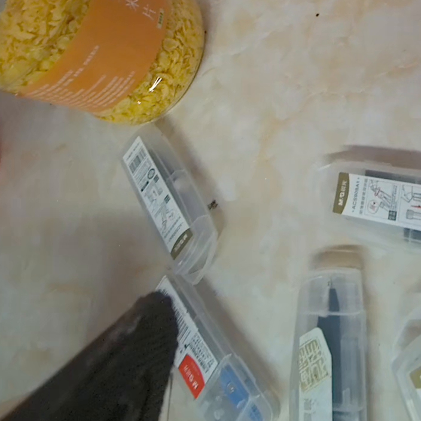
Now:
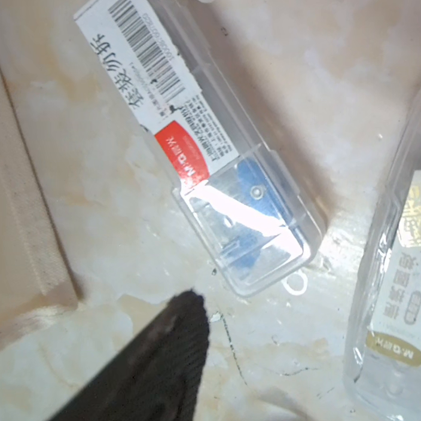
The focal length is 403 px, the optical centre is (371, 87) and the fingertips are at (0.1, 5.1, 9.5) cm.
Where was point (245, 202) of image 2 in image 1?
[225, 397]
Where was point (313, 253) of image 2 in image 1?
out of view
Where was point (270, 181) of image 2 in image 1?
[238, 377]
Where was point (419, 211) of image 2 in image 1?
[307, 364]
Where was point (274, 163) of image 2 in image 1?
[239, 364]
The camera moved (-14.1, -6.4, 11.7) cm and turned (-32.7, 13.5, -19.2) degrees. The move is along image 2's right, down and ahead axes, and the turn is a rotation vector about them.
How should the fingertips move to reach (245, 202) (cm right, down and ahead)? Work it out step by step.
Same point in image 1: (225, 397)
Lens distortion: small
With the camera's turn undone = (225, 397) rotated by (32.7, -13.5, 19.2) degrees = (93, 71)
Shift in x = 93 − 245 = -152 px
Pixels from centre = 93 − 371 = -278 px
Depth = (focal length × move right − pixels from centre × move ahead) ÷ shift = (403 × (-14.1) − (-278) × 11.7) ÷ (-152) = (-5682.3 − (-3252.6)) ÷ (-152) = -2429.7 ÷ (-152) = 16.0 cm
Right of the camera ≈ -5.0 cm
Down from the camera ≈ 4.3 cm
Offset = (right, down, depth) − fingertips = (-5.0, 4.3, 16.0) − (0.1, 5.1, 9.5) = (-5.1, -0.8, 6.5) cm
Between the fingers? no
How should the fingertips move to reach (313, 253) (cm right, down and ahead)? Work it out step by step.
Same point in image 1: out of view, so can't triangulate
Depth ≈ 16.2 cm
Right of the camera ≈ -2.4 cm
Down from the camera ≈ 6.2 cm
Offset = (right, down, depth) − fingertips = (-2.4, 6.2, 16.2) − (0.1, 5.1, 9.5) = (-2.5, 1.1, 6.7) cm
Between the fingers? no
